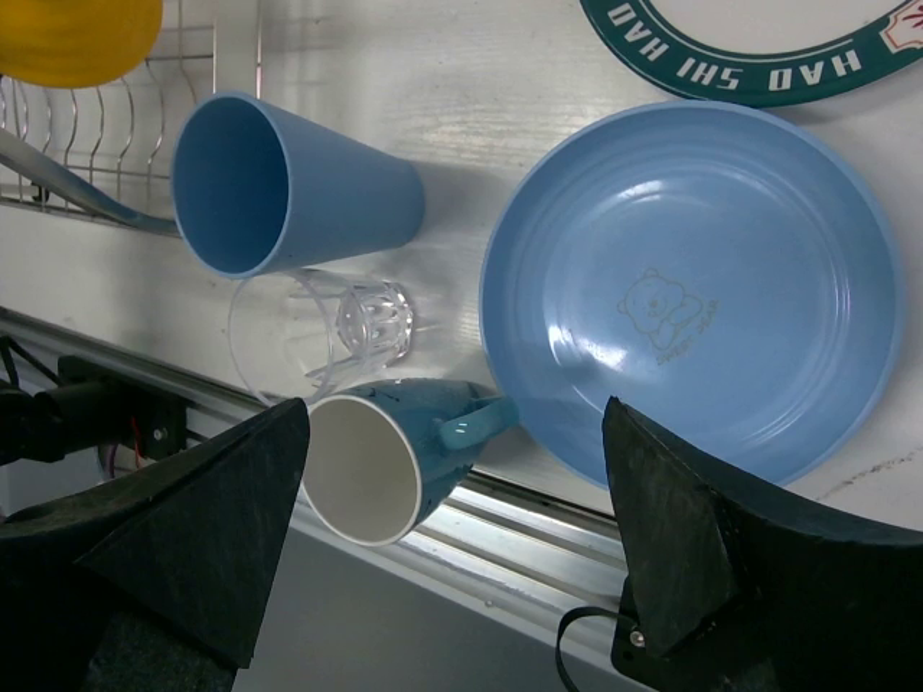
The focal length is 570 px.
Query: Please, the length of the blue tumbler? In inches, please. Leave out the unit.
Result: 4.8
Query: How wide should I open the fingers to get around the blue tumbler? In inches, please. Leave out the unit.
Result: 3.1
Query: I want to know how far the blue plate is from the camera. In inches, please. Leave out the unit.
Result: 11.5
